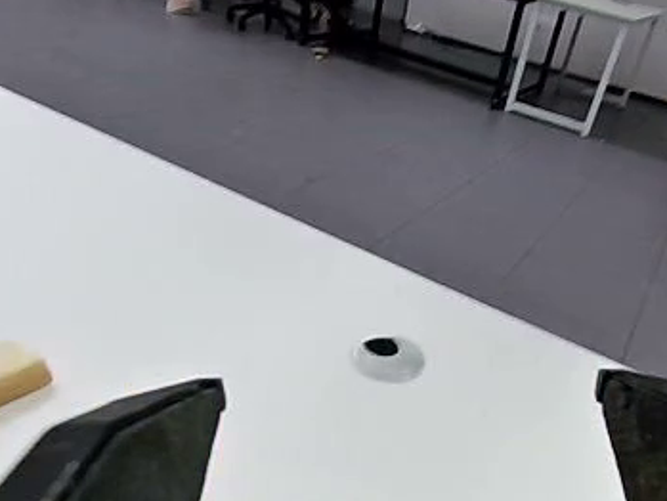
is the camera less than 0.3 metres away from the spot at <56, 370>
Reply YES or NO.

NO

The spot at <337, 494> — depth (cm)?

32.9 centimetres

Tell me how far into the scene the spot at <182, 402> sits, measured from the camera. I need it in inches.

3.4 inches

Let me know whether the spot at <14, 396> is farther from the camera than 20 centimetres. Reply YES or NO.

YES

